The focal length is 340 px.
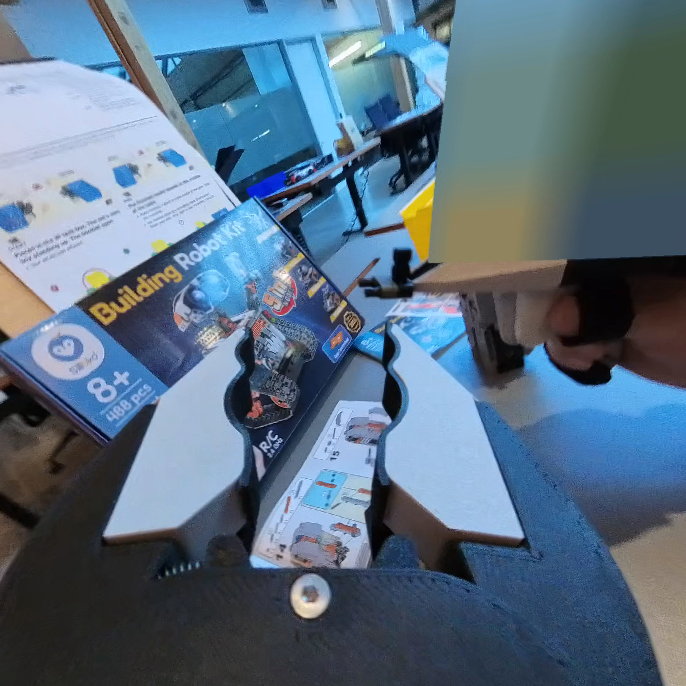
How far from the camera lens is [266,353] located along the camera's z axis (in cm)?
36.3

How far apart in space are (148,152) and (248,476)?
51.1 cm

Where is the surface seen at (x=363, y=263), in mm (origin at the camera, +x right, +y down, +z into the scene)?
(38, -174, 764)

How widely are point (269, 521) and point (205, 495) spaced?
0.849 ft

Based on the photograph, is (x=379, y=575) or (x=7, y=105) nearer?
(x=379, y=575)

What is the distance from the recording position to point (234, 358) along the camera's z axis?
0.11 m

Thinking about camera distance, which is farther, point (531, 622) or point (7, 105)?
point (7, 105)

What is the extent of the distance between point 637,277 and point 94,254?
45.7 centimetres

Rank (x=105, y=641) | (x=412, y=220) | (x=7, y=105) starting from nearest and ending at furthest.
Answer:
(x=105, y=641) → (x=7, y=105) → (x=412, y=220)

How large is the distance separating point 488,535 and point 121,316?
32.0 cm

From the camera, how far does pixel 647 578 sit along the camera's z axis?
189 mm

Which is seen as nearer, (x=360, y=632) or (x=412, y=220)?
(x=360, y=632)

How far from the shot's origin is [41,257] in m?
0.33

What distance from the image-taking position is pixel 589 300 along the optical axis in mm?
168

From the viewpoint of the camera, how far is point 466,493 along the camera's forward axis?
0.227 feet

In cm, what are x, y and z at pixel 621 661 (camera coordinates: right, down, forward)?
(3.8, 4.4, 4.8)

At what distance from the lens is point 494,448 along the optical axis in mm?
80

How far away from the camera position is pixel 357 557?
0.24 metres

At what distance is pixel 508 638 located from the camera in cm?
4.6

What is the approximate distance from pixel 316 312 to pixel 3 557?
221.6 cm

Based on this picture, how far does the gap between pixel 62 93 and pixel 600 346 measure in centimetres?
59.9

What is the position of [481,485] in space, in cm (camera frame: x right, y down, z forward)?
(2.8, 2.9, 7.1)

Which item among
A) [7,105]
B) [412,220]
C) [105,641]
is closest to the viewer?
[105,641]
